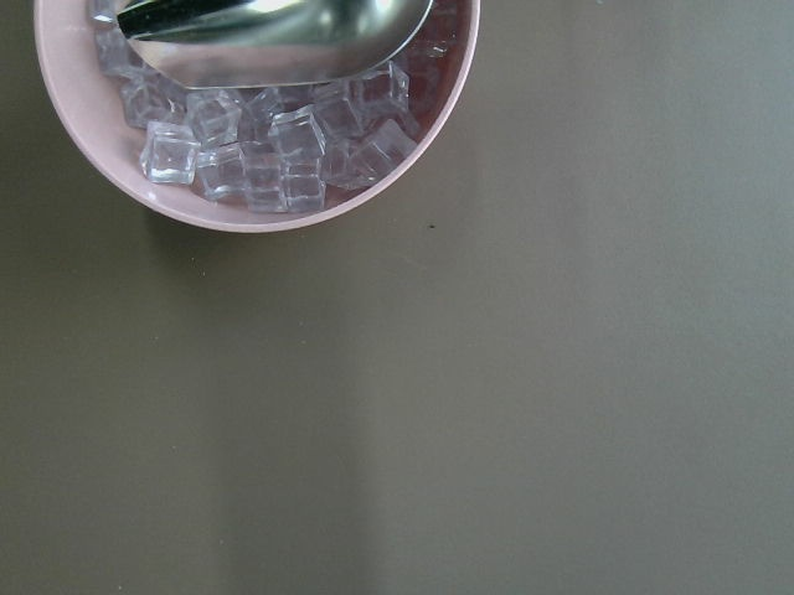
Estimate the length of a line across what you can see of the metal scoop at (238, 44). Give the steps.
True size ≈ 13.0 cm
Endpoints: (130, 44), (405, 44)
Apparent size = 405 - 130 = 275 px
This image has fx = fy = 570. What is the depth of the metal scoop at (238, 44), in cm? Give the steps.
Depth = focal length * true size / apparent size = 570 * 13.0 / 275 = 26.9 cm
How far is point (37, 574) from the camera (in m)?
0.361
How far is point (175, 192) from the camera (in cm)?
28.5
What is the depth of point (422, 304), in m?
0.346
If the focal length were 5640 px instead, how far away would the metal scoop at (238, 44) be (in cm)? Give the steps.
Depth = focal length * true size / apparent size = 5640 * 13.0 / 275 = 266.6 cm
